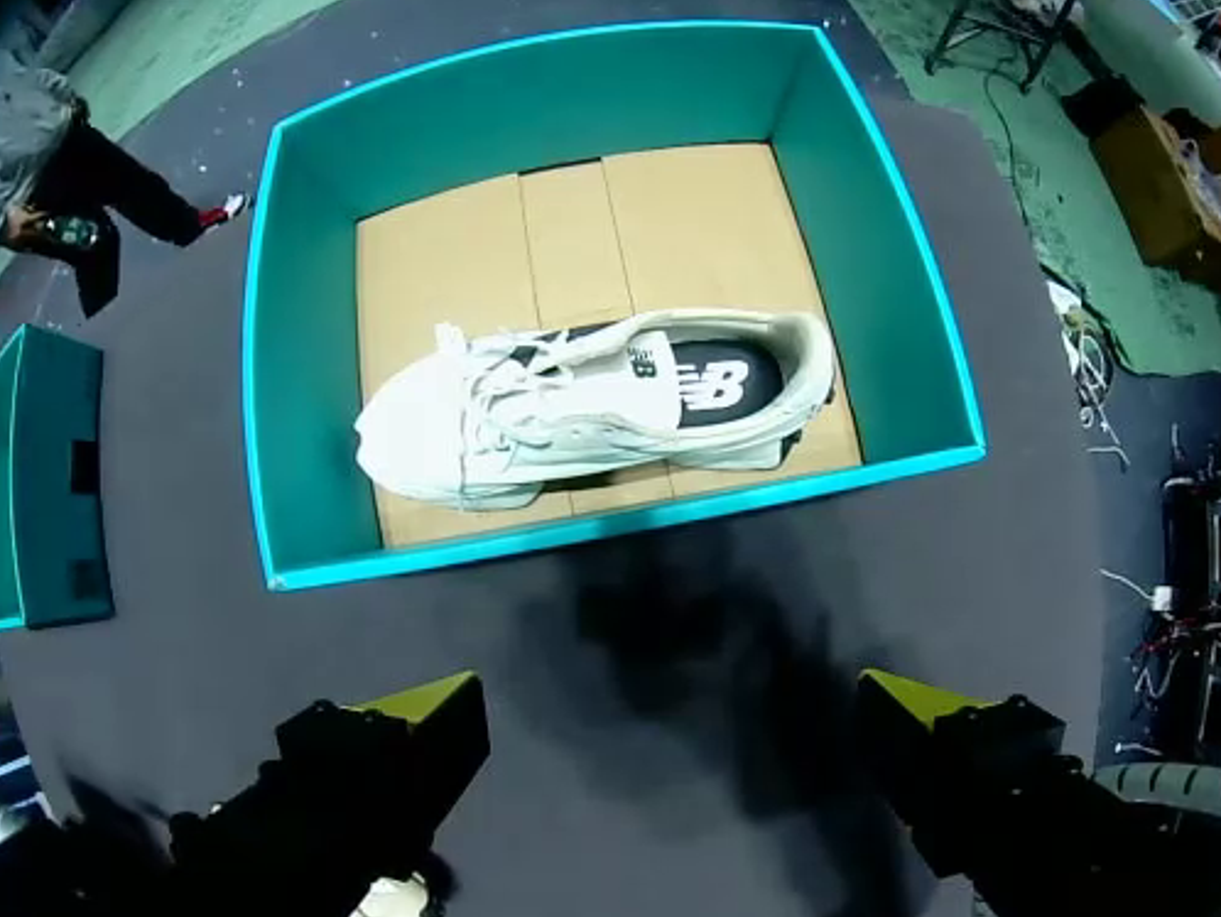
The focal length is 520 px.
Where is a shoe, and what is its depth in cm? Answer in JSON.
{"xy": [494, 420], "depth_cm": 25.1}
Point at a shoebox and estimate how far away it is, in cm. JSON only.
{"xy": [601, 175], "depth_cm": 35.1}
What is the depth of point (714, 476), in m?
0.353
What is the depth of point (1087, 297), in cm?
123.2
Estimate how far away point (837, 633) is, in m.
0.366
